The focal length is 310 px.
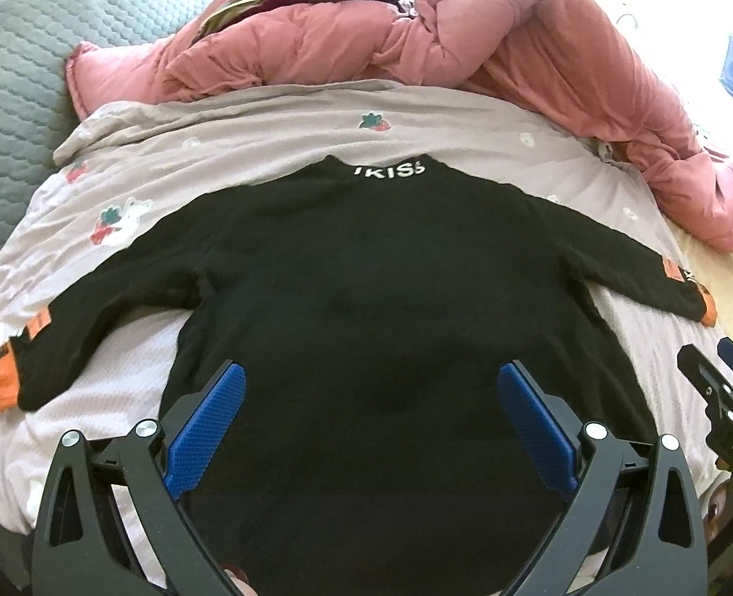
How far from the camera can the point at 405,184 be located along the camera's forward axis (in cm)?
35.5

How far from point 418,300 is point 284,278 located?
11.7 cm

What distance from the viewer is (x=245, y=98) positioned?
1.488 ft

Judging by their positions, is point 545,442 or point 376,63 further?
point 376,63

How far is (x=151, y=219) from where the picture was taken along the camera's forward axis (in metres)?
0.311

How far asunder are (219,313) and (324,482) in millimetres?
152

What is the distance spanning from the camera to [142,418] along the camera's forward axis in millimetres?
179

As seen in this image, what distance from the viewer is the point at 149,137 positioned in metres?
0.428

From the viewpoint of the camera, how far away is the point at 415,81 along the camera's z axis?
0.475m

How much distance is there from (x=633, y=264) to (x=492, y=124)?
1.162 feet

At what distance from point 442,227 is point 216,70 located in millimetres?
493

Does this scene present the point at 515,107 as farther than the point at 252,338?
Yes

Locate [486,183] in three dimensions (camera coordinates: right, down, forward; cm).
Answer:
(16.1, -15.1, 37.2)

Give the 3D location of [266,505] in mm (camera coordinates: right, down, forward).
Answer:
(-61, 129, 153)

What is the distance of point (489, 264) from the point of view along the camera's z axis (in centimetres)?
29.3

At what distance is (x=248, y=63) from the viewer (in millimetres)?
412

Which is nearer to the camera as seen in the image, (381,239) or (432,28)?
(381,239)

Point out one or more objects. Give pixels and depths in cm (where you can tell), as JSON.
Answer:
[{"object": "grey quilted cover", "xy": [21, 68]}, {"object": "bunched pink duvet", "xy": [420, 43], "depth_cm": 42.2}, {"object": "small black sweater", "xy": [370, 281], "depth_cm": 26.9}, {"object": "pale lilac sheet", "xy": [268, 125], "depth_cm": 43.2}]
